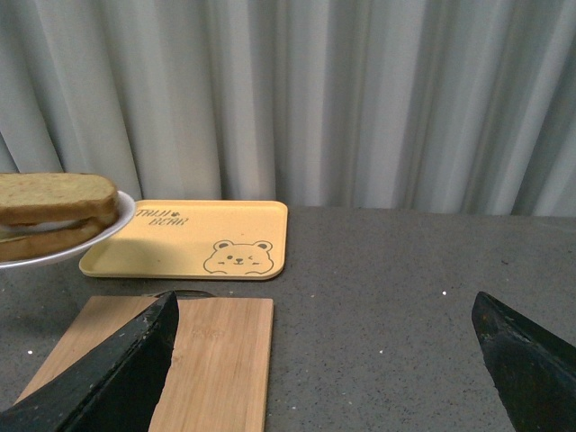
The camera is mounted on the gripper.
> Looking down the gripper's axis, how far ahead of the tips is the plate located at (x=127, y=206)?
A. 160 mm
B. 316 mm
B
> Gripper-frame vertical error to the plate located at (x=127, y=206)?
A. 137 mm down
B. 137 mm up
A
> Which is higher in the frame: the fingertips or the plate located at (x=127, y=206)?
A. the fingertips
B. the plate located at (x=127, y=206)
B
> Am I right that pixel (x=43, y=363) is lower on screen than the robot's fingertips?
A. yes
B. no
A
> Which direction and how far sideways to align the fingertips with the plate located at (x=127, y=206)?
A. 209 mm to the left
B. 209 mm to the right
A
